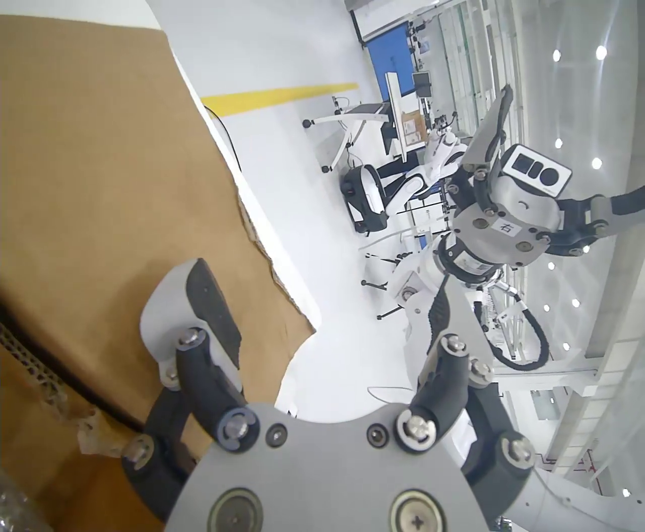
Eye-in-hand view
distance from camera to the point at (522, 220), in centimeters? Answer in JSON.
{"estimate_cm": 17.4}

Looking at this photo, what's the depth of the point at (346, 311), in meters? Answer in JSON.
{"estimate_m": 2.224}

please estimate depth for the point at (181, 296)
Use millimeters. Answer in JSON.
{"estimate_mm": 83}

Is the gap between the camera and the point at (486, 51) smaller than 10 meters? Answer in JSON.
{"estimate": true}

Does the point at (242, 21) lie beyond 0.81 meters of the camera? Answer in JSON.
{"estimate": true}

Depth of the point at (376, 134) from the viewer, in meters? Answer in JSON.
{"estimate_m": 3.820}

